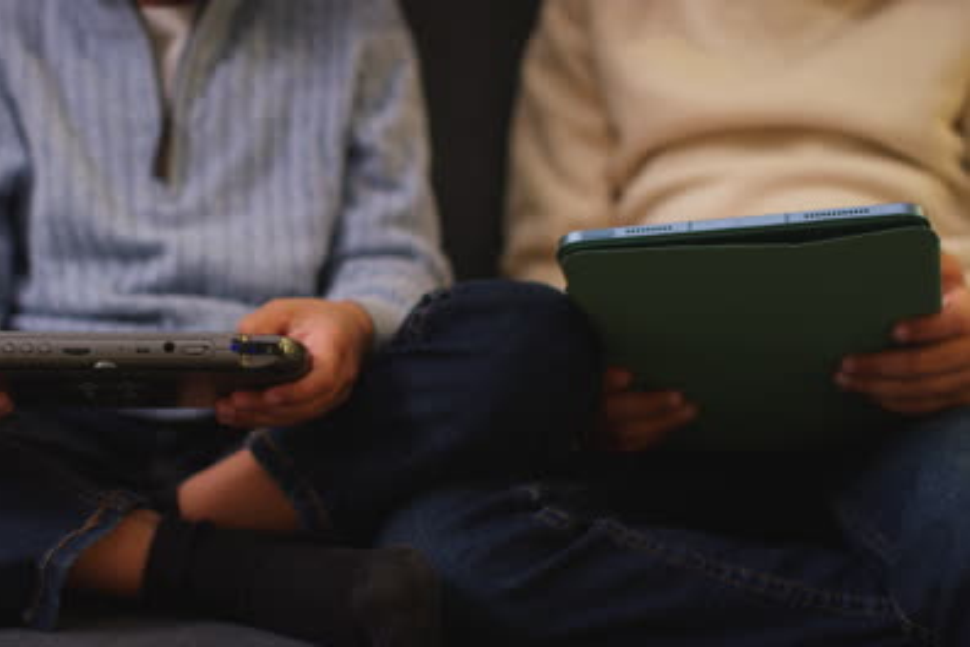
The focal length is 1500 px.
Question: Judging from the image, how far is the hand holding gaming device @ 113,366 from the green tablet case @ 758,324 in centimetres? No need to be exact. Write numbers in words.
Answer: thirty-six centimetres

Question: Give the depth of the green tablet case relative to the camera. Answer in centimetres. No need to be exact. Write numbers in words.
Answer: eighty-four centimetres

